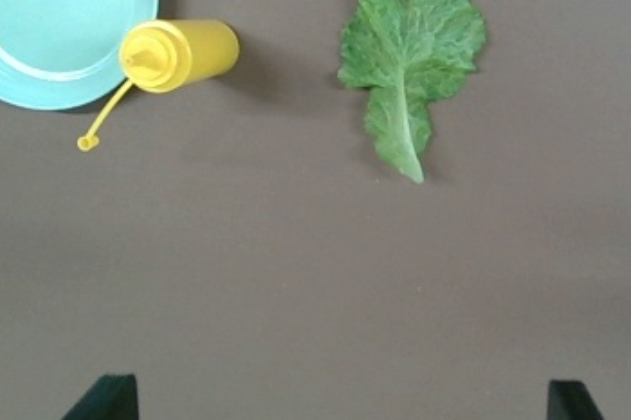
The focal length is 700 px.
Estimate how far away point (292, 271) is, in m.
0.628
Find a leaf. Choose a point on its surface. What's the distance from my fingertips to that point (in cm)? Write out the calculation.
Where the fingertips would meet: pixel (349, 396), depth ≈ 16.4 cm
Leaf: pixel (413, 38), depth ≈ 57.2 cm
Ahead = object depth - fingertip depth = 57.2 - 16.4 = 40.8 cm
Right of the fingertips ≈ 2.5 cm
Down from the fingertips ≈ -14.4 cm
Distance = √(ahead² + right² + down²) = √(40.8² + 2.5² + (-14.4)²) = 43.3 cm
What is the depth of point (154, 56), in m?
0.443
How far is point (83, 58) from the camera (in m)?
0.590
